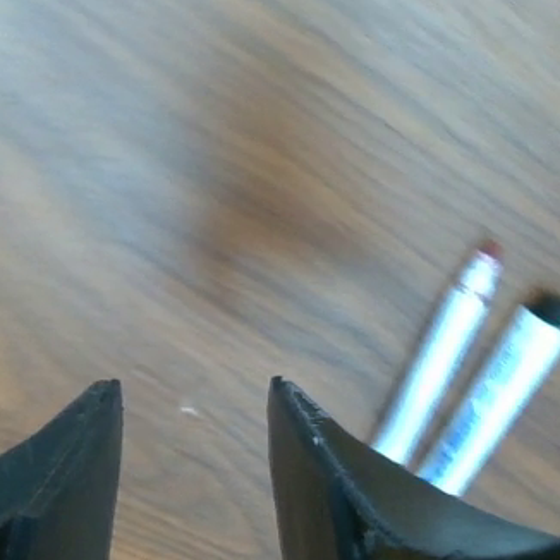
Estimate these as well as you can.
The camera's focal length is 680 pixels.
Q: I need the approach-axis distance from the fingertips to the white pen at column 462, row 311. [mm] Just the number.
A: 47
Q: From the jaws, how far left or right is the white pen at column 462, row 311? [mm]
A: 80 to the right
